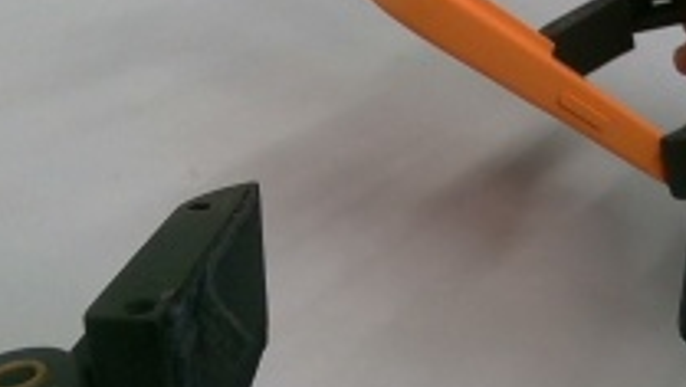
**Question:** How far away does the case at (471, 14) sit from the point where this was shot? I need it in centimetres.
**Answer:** That's 16.8 centimetres.

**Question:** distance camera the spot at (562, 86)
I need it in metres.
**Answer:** About 0.177 metres from the camera.

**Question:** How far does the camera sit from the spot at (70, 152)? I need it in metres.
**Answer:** It's about 0.228 metres away.

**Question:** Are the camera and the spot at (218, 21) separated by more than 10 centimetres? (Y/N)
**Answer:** Y

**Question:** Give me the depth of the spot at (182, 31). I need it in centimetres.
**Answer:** 27.3 centimetres from the camera.

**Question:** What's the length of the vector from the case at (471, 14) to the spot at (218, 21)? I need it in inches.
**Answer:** It comes to 5.5 inches.

